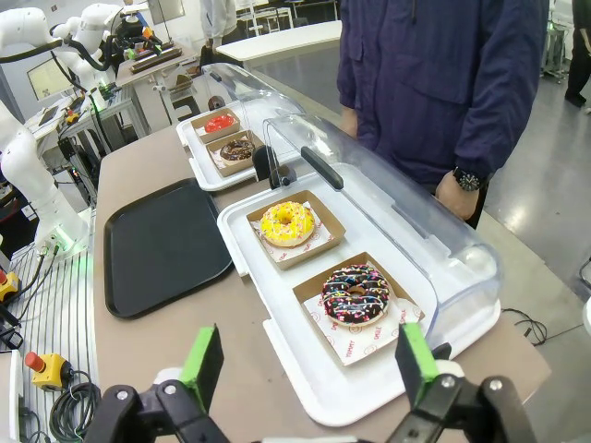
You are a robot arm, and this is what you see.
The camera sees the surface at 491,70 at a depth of 412 mm.
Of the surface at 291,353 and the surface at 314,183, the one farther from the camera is the surface at 314,183.
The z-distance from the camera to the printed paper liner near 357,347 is 400 mm.
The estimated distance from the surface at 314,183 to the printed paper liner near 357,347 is 378 mm.
